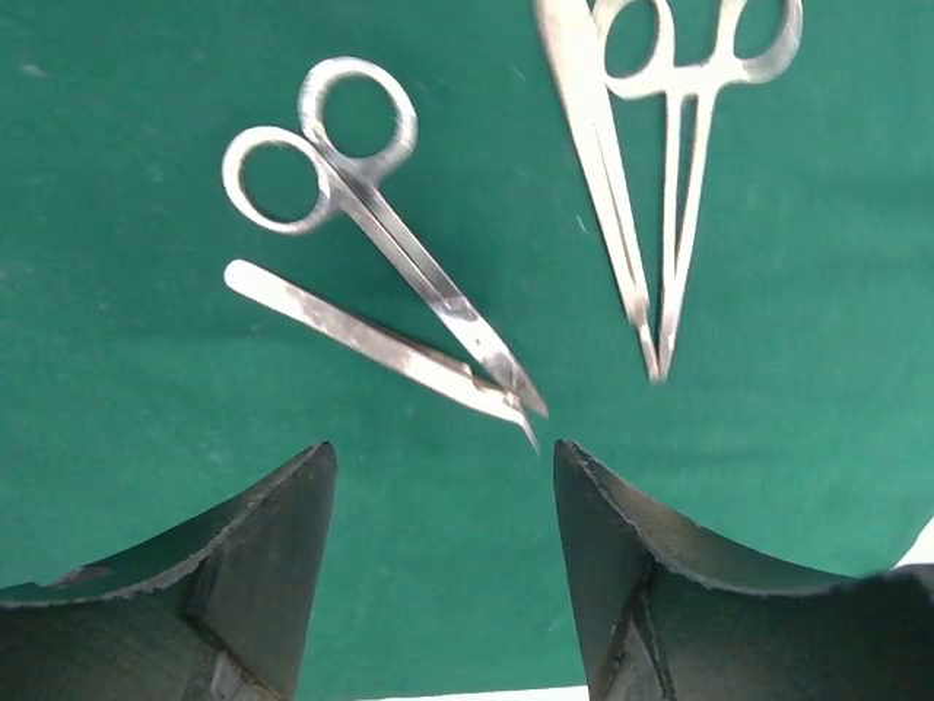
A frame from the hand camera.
* **plain silver flat instrument pixel:** (352,333)
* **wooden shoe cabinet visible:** No.
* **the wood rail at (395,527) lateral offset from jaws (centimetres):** Wood rail not found.
* **end effector to the plain matte dark green drape at (133,367) axial (centimetres):** 3.3
